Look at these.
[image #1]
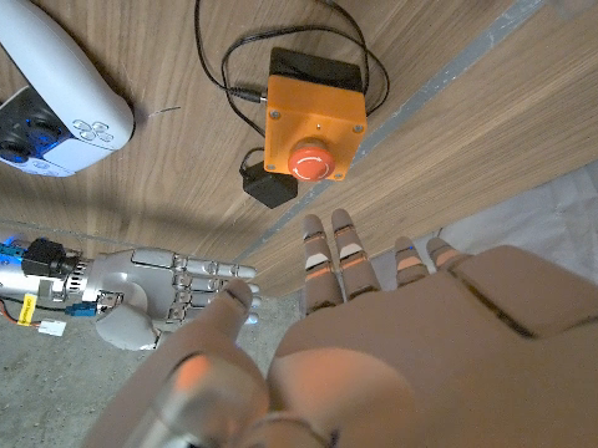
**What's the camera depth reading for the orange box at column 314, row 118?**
21.5 centimeters.

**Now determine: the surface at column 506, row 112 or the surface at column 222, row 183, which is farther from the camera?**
The surface at column 222, row 183.

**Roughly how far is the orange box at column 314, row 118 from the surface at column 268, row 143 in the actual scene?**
4.5 centimeters.

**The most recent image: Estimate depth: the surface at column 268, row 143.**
23.8 centimeters.

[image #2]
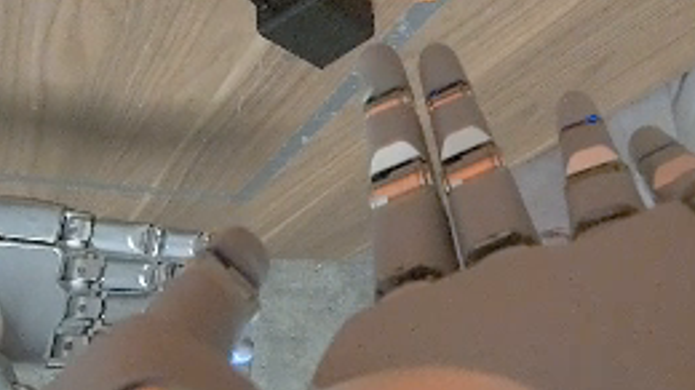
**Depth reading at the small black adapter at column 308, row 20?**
33.5 centimeters.

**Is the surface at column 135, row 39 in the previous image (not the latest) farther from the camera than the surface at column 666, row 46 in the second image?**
No.

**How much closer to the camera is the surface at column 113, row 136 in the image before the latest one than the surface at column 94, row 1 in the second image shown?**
9.3 centimeters.

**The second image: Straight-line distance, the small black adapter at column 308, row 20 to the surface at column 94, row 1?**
12.7 centimeters.

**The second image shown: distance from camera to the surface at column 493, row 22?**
39.4 centimeters.

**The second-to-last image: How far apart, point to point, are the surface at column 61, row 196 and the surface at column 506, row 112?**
58.5 centimeters.

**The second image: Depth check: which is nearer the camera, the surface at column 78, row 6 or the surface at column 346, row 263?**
The surface at column 78, row 6.

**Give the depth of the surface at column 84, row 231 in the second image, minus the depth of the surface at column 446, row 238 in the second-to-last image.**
-8.8 centimeters.

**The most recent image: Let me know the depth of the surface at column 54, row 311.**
38.4 centimeters.

